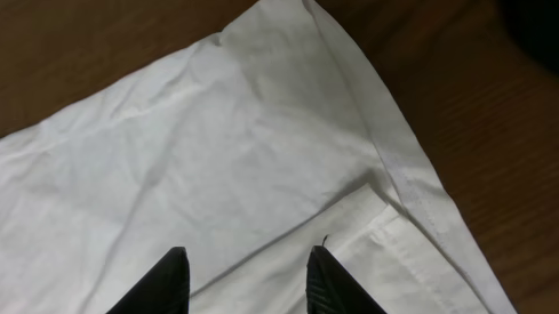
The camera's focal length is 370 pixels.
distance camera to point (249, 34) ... 270mm
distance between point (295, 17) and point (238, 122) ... 85mm
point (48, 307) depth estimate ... 275mm
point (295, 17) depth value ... 260mm
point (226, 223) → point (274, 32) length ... 140mm
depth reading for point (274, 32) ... 265mm
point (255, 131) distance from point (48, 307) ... 210mm
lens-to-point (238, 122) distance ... 265mm
